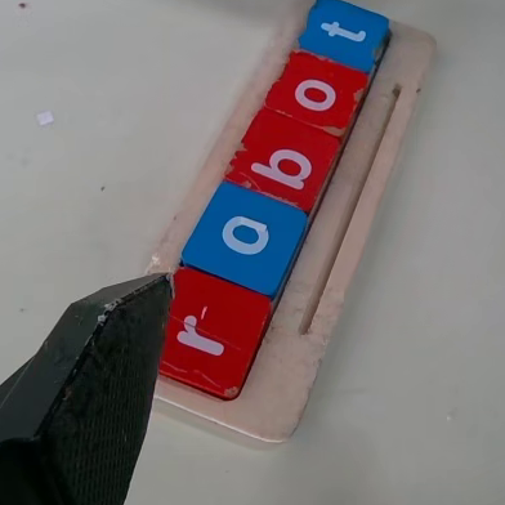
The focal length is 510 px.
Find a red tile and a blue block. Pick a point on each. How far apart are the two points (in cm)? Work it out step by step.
Red tile: at (219, 318), depth ≈ 14.8 cm
Blue block: at (247, 235), depth ≈ 15.9 cm
Difference across the image ≈ 2.6 cm
Depth difference = 15.9 − 14.8 = 1.1 cm
Straight-line distance = √(difference across the image² + depth difference²) = √(2.6² + 1.1²) = 2.8 cm
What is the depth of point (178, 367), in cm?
14.1
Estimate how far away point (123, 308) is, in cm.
7.8
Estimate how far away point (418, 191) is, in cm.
18.2
